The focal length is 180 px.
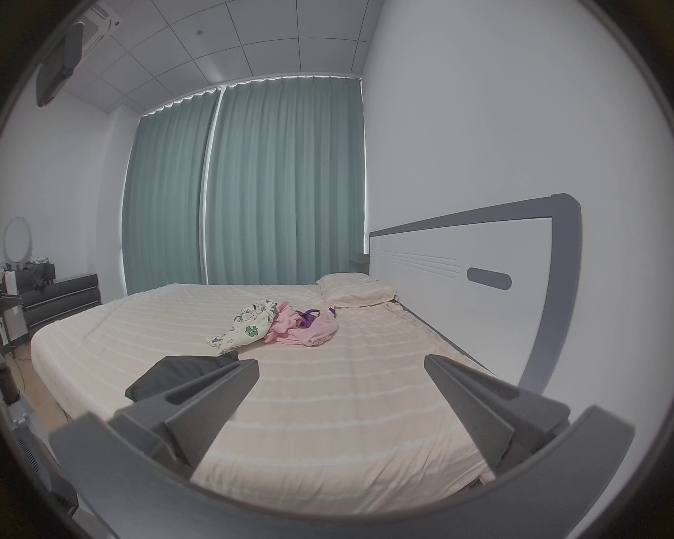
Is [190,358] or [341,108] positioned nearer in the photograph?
[190,358]

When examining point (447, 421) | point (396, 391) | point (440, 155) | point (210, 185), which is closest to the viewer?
point (447, 421)

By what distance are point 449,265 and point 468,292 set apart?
12.8 centimetres

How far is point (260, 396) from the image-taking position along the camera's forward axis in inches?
14.38

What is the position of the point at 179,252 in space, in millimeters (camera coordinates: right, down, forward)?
(-1866, -210, 1741)

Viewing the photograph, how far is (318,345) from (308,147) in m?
1.960

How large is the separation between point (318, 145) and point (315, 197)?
1.957 feet

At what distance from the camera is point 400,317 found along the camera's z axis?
838 millimetres

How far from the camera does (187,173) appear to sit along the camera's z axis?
1.614m

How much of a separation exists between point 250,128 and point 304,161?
79.4 centimetres

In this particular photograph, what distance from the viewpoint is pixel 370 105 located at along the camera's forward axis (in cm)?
144.7

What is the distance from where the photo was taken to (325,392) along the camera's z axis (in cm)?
39.0

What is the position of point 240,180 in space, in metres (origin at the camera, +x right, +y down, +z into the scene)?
(-1.043, -0.980, 1.713)

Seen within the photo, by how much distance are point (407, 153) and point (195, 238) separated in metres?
2.198

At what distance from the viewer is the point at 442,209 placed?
2.007 feet

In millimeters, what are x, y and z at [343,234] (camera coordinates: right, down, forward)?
(77, -389, 1929)

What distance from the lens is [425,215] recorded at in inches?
28.86

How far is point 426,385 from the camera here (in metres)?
0.389

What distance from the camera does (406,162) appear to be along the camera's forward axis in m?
0.886

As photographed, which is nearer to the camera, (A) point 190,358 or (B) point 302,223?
(A) point 190,358

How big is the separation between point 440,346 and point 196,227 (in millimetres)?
2399

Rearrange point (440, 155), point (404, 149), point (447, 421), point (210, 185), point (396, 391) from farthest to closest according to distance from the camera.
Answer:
point (210, 185)
point (404, 149)
point (440, 155)
point (396, 391)
point (447, 421)

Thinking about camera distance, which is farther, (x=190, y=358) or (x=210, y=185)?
(x=210, y=185)
